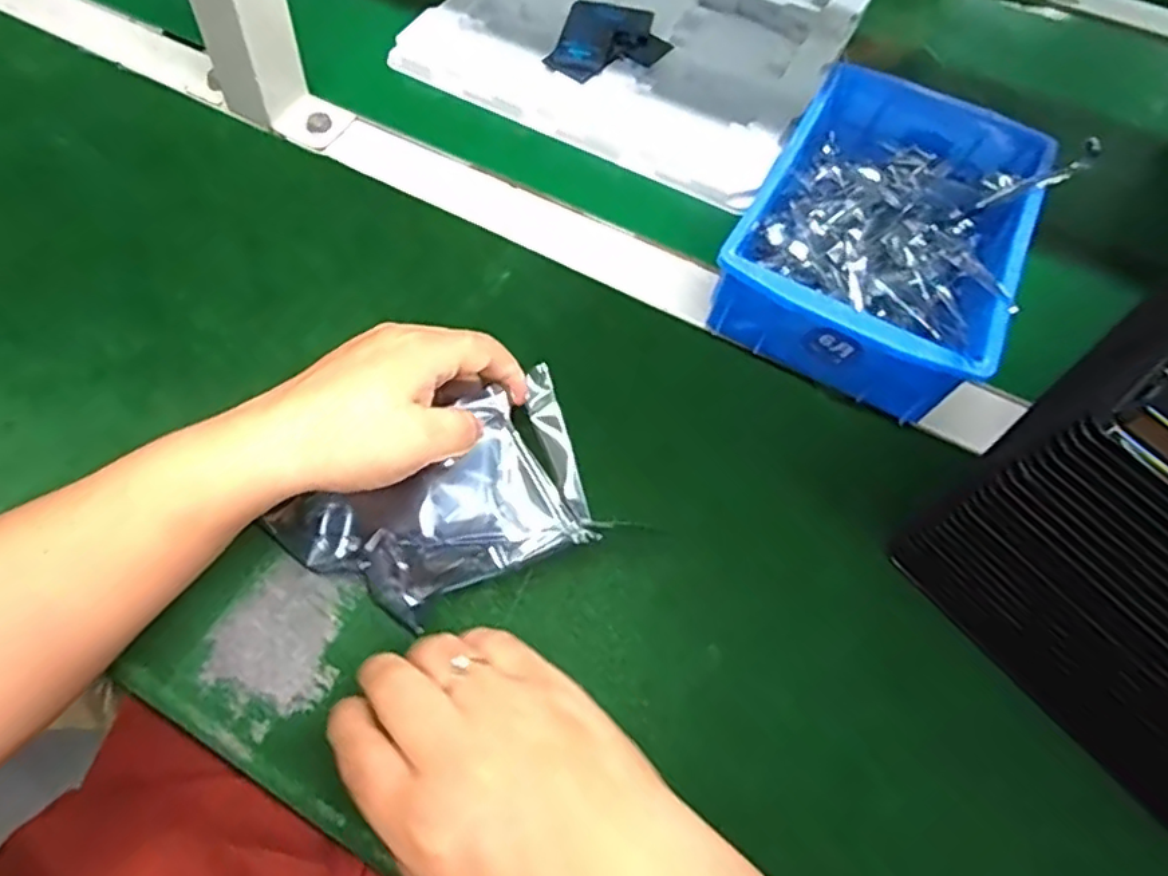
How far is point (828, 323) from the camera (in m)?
0.393
